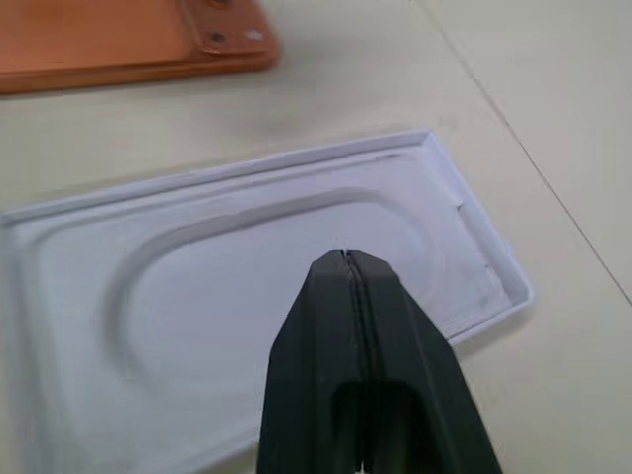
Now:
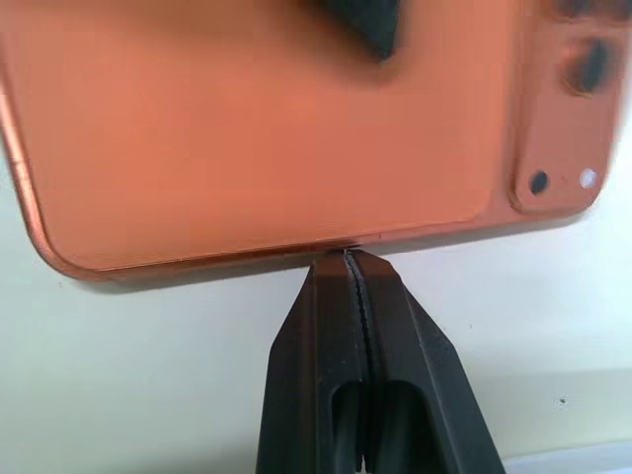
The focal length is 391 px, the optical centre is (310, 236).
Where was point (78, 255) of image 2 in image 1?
out of view
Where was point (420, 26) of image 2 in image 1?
out of view
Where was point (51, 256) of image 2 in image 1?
out of view
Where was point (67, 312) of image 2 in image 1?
out of view
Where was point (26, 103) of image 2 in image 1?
out of view
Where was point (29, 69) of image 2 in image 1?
out of view
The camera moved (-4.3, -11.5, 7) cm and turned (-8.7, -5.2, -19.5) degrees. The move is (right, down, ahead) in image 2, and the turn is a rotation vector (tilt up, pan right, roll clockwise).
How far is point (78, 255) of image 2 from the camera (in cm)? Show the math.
In image 1: out of view, so can't triangulate
Depth by eye ~ 7.9 cm
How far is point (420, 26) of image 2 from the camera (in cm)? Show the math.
In image 1: out of view, so can't triangulate
Depth by eye ~ 8.6 cm
